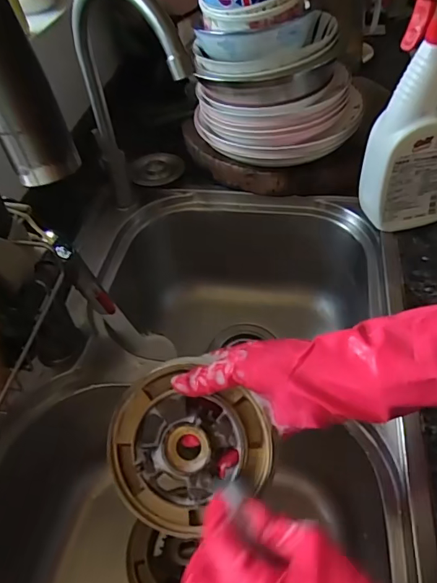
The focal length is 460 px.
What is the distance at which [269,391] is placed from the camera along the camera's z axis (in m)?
0.34

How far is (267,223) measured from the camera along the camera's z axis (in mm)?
659

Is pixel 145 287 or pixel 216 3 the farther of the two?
pixel 145 287

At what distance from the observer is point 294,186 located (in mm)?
623

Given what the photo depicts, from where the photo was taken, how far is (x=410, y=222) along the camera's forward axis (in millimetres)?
572

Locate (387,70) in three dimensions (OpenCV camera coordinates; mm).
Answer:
(368, -481, 995)

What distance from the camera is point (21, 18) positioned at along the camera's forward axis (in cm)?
59.3

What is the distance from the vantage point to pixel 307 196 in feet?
2.09

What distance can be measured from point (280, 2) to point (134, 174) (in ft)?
0.95

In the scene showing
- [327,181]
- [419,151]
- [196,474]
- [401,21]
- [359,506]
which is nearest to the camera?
[196,474]

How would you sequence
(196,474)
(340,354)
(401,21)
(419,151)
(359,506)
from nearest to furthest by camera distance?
(340,354)
(196,474)
(359,506)
(419,151)
(401,21)

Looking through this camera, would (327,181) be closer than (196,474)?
No

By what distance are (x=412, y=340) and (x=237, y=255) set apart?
41.2cm

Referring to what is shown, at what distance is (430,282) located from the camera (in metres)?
0.52

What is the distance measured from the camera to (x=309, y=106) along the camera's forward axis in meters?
0.54

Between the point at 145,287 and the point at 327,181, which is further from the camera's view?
the point at 145,287

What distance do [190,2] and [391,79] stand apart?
511 mm

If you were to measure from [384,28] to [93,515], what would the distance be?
1.07m

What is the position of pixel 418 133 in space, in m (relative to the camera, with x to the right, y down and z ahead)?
(0.213, -0.168, 0.483)

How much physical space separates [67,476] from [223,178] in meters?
0.43

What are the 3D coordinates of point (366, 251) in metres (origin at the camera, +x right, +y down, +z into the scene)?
(0.191, -0.052, 0.593)

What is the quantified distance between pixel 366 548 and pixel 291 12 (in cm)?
56.0

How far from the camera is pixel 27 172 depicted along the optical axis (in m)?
0.16
